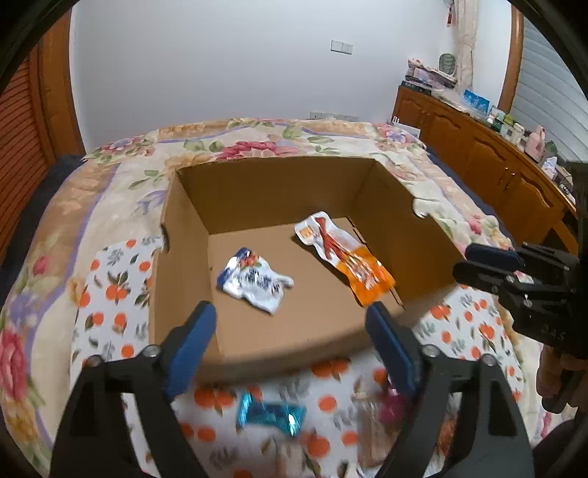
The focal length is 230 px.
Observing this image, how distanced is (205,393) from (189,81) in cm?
163.1

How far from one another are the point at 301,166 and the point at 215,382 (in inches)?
11.74

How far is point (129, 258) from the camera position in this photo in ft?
0.981

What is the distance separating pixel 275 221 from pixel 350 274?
0.488 ft

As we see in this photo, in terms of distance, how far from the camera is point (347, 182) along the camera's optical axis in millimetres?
354

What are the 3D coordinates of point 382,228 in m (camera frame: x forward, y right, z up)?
(0.334, 0.142, 0.025)

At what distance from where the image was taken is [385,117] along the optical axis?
1.653 metres

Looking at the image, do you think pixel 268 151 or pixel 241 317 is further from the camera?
pixel 268 151

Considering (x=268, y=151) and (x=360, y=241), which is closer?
(x=360, y=241)

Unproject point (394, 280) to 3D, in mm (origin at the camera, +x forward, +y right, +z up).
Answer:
(311, 153, -55)

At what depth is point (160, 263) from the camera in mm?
164

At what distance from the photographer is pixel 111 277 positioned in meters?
0.270

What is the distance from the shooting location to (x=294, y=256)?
1.112 ft

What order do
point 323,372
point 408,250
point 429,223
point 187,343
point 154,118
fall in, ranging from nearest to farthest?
point 187,343, point 323,372, point 429,223, point 408,250, point 154,118

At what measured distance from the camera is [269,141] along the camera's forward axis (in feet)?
2.278

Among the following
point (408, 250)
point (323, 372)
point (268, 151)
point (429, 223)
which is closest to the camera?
point (323, 372)

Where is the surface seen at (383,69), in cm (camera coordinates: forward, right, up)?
(130.1, 73.9, 140.4)

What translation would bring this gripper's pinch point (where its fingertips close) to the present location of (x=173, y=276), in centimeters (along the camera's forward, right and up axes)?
(5.2, -10.6, 0.6)

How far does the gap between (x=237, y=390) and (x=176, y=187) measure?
24.6cm

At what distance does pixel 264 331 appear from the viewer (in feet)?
0.844

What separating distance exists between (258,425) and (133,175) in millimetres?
631

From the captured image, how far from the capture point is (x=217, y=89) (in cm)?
120.2

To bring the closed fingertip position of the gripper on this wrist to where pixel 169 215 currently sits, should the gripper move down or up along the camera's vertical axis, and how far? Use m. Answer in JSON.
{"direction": "up", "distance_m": 0.064}

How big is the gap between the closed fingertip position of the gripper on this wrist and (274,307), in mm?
152

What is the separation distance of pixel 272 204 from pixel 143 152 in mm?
551

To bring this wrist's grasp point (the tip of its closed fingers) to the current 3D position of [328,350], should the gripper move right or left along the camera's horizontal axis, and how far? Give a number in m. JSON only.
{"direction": "right", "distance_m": 0.032}
